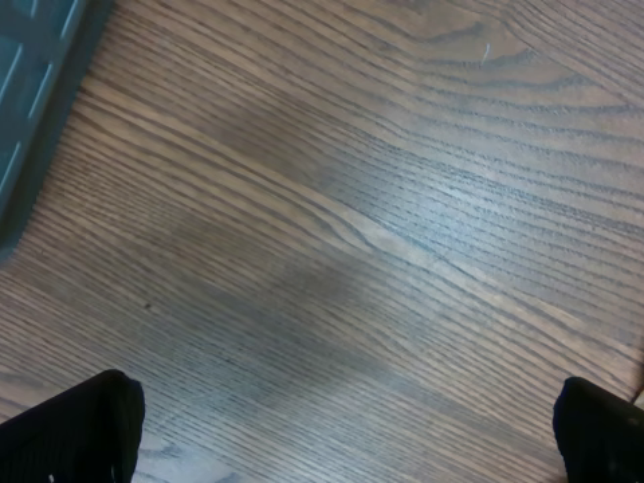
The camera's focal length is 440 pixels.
Operator: Please determine how far apart the spot at (277, 141) and the spot at (568, 118) are. [centimetres] Roughly is fine. Return JSON.
Robot: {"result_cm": 16}
Operator: how far away is the spot at (586, 448) from the camera in this shot
[centimetres] Roughly is fine. Return JSON.
Robot: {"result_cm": 8}
Operator: From the camera, how far is the spot at (568, 118) in centimetres? Roughly is fine. Return JSON.
Robot: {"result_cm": 23}
Operator: closer to camera: the spot at (640, 180) or the spot at (28, 446)? Return JSON.
Robot: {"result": "spot at (28, 446)"}
Operator: If I'm looking through this camera, how far away is the spot at (277, 141) in centimetres? Roughly is fine. Return JSON.
Robot: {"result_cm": 24}
